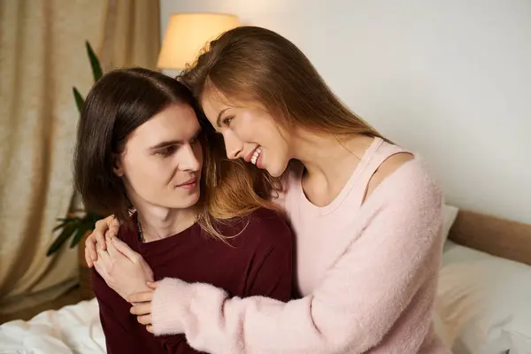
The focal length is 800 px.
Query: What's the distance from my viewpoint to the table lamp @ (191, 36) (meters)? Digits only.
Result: 2.424
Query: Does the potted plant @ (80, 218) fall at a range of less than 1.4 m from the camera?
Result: no
